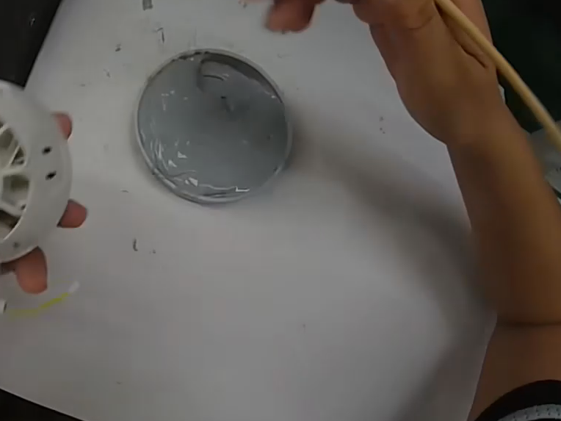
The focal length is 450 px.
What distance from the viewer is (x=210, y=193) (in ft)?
0.895

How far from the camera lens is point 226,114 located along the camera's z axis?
0.286 m

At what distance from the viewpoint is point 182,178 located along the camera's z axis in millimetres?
267

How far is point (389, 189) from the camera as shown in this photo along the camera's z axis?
12.74 inches

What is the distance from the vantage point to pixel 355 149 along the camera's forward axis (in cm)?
32.1

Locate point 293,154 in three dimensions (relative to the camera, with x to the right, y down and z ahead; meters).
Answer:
(0.009, -0.037, 0.303)

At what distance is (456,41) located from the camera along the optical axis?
0.481 ft

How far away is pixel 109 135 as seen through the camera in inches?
10.71

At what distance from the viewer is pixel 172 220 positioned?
0.277 m

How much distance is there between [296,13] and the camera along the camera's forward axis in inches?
6.54
